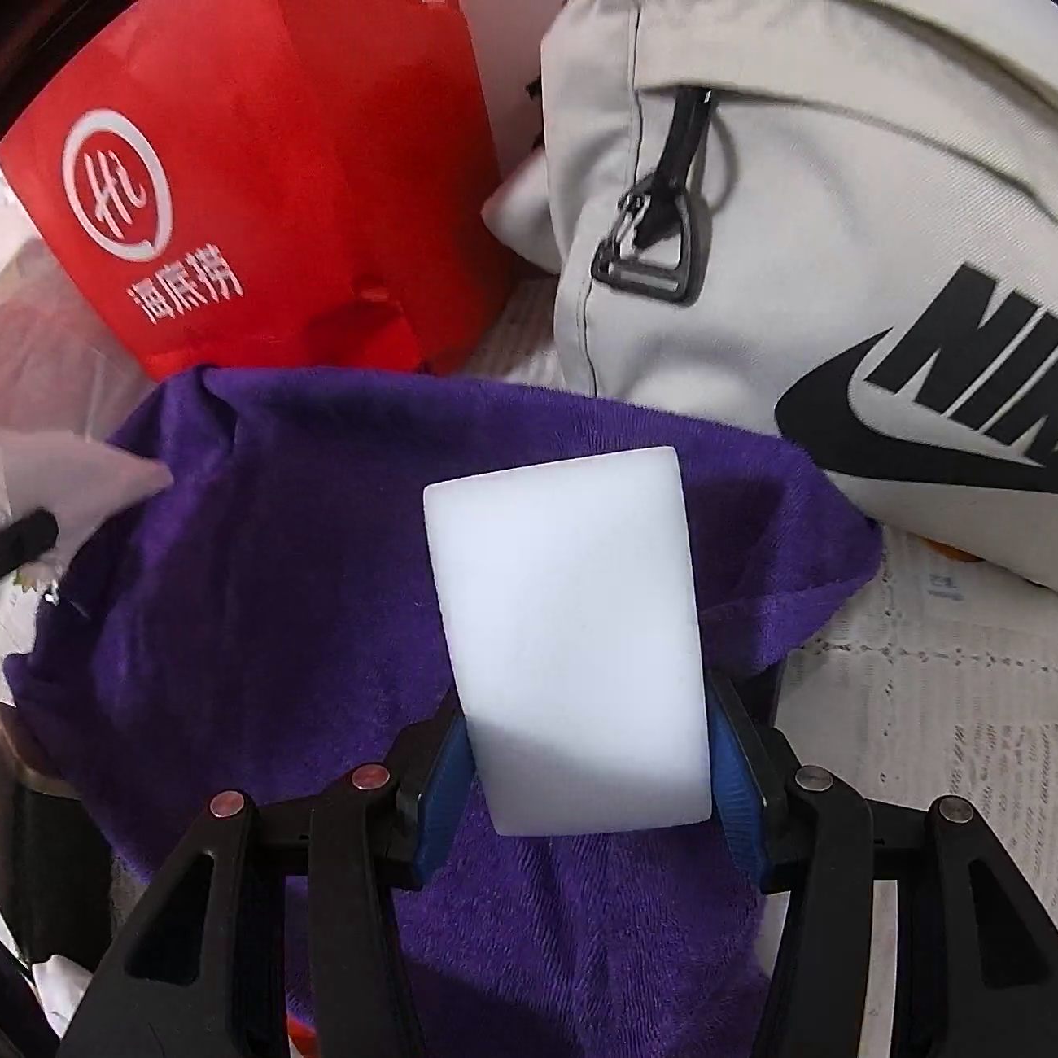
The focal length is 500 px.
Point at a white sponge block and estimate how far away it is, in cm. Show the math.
Location: (561, 567)
Endpoints: (452, 666), (697, 631)
Size in the image = sqrt((697 - 452)**2 + (666 - 631)**2) = 247 px
Actual size ~ 4.9 cm
Distance from the camera = focal length * actual size / size in the image = 500 * 4.9 / 247 = 9.9 cm
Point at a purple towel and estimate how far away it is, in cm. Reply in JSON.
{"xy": [249, 630], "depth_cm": 16.2}
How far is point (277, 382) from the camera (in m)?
0.178
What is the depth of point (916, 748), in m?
0.126
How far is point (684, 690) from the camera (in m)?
0.092
